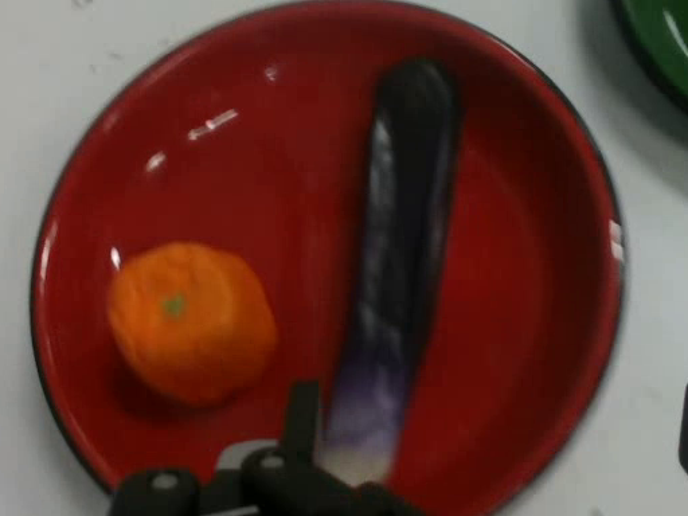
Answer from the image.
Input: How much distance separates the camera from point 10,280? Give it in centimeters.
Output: 39.1 centimetres
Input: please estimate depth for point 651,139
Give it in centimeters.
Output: 36.0 centimetres
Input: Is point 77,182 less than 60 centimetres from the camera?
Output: yes
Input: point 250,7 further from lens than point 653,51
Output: yes
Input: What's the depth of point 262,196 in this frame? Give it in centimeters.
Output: 37.9 centimetres
